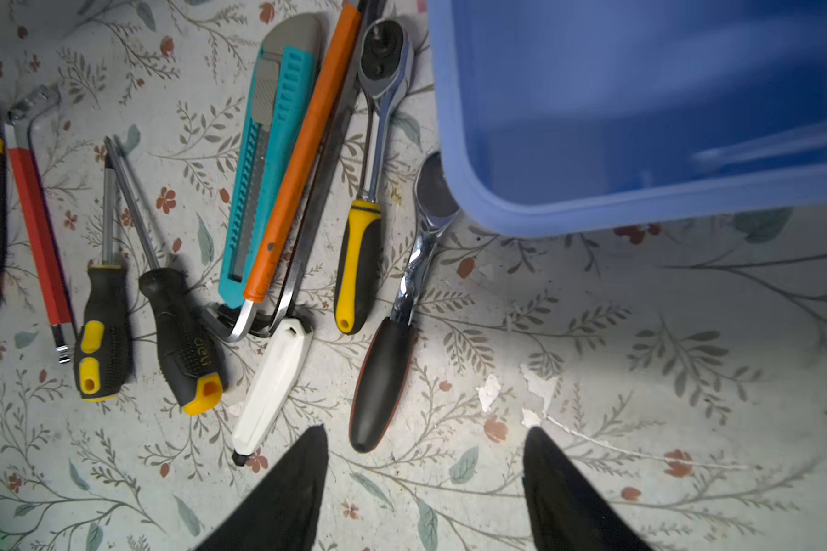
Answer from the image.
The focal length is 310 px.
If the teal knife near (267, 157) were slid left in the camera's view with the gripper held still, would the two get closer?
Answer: no
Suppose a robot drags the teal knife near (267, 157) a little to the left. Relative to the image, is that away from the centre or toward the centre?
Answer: away from the centre
